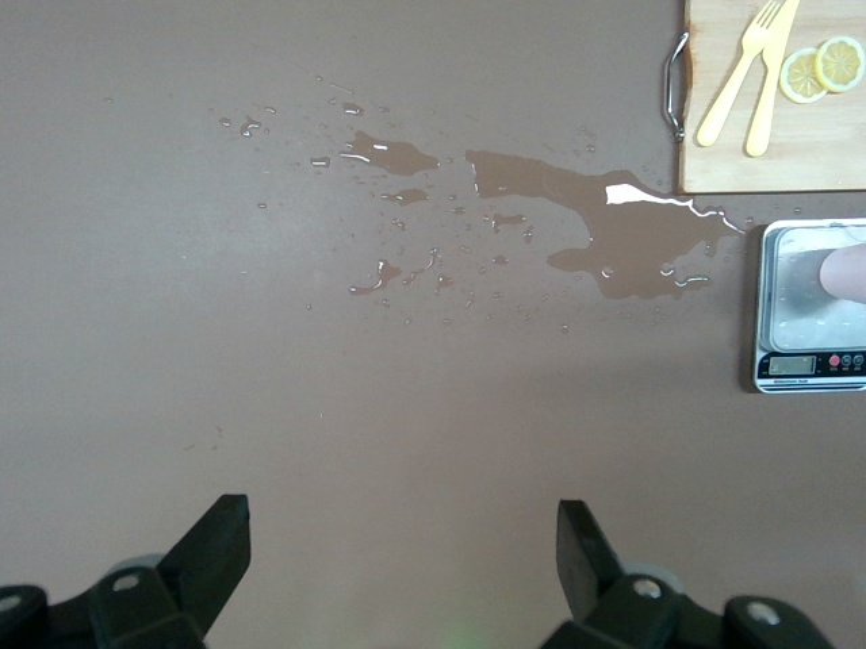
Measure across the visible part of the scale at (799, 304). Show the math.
Physical span ≈ 20.1 cm
Edges: (808, 221), (808, 391)
Span in the image = 391 - 221 = 170 px
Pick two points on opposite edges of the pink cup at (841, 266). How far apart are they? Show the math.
Physical span ≈ 5.7 cm
Edges: (841, 248), (841, 299)
Span in the image = 299 - 248 = 51 px
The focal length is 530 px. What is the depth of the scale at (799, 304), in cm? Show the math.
Distance from the camera = focal length × physical span / span in the image = 530 × 20.1 / 170 = 62.7 cm
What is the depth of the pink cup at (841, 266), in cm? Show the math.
Distance from the camera = focal length × physical span / span in the image = 530 × 5.7 / 51 = 59.2 cm
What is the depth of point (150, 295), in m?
0.619
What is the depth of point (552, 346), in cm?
63.4
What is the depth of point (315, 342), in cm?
63.0
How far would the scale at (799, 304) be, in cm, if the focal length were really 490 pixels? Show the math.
Distance from the camera = focal length × physical span / span in the image = 490 × 20.1 / 170 = 57.9 cm
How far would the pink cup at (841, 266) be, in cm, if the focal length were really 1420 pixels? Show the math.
Distance from the camera = focal length × physical span / span in the image = 1420 × 5.7 / 51 = 158.7 cm
